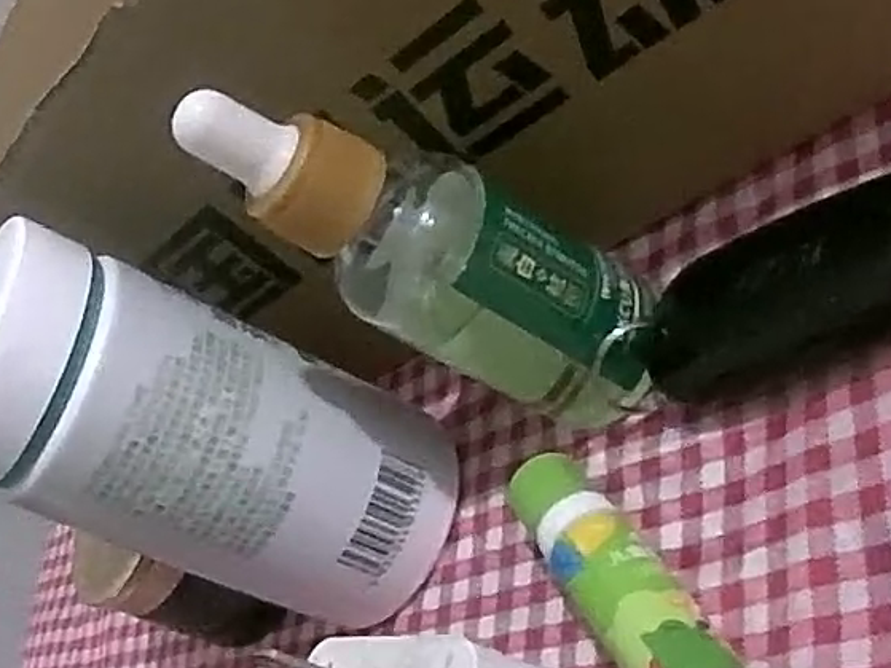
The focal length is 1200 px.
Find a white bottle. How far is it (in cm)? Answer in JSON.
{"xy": [93, 392], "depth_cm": 20.4}
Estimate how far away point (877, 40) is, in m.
0.185
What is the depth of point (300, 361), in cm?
23.8
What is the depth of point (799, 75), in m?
0.194
